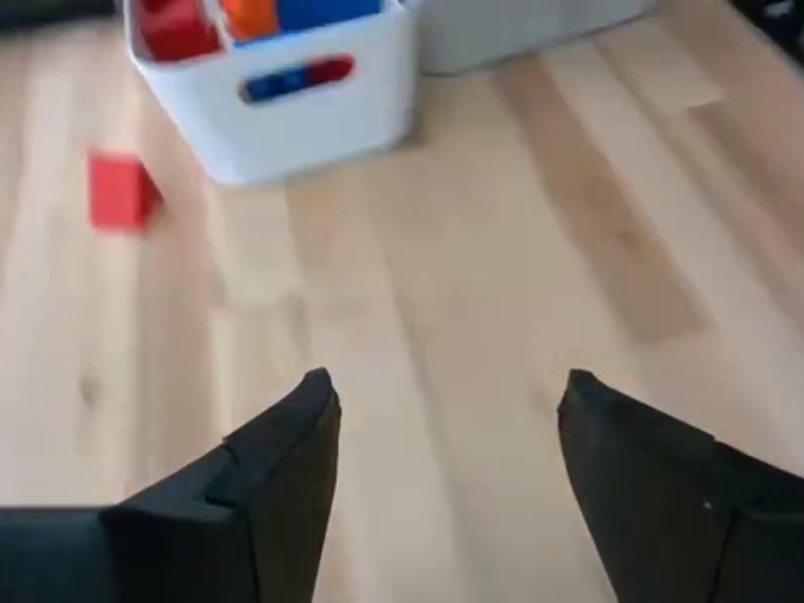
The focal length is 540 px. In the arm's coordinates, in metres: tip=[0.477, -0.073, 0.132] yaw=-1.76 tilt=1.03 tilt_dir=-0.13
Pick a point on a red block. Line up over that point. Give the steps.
Red block: at (121, 191)
Spot straight below the gripper: (457, 552)
Error right in the image ~ -0.164 m
Error up in the image ~ 0.173 m
Image right, in the arm's axes = (cos(yaw), sin(yaw)) = (cos(-1.76), sin(-1.76)) = (-0.188, -0.982)
Image up, in the arm's axes = (-sin(yaw), cos(yaw)) = (0.982, -0.188)
Move = error right * image right + error up * image up = -0.164 * (-0.188, -0.982) + 0.173 * (0.982, -0.188) = (0.201, 0.129) m
Goal = tip + move = (0.477, -0.073) + (0.201, 0.129) = (0.678, 0.056) m
Length of the move = sqrt(0.201**2 + 0.129**2) = 0.239 m
Lined up before moving (within 0.02 m)? 0.239 >= 0.02, so no
